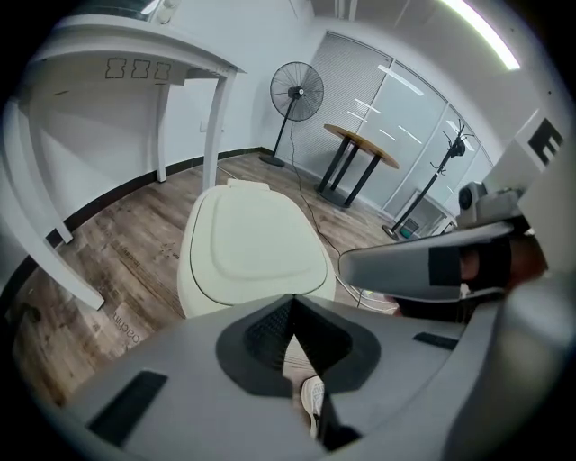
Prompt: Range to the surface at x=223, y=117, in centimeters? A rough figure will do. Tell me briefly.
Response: Measured from the camera, the surface at x=223, y=117 is 48 cm away.

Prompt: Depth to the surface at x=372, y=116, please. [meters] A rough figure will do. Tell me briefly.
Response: In this image, the depth of the surface at x=372, y=116 is roughly 1.45 m.

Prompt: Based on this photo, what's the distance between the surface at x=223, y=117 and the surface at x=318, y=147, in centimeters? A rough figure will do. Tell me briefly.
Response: As the crow flies, the surface at x=223, y=117 to the surface at x=318, y=147 is 180 cm.

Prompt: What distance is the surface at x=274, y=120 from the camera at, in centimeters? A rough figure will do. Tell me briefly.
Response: The range from the camera to the surface at x=274, y=120 is 177 cm.

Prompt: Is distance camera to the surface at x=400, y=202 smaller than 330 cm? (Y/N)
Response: Y

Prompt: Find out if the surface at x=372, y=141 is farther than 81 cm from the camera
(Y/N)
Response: Y

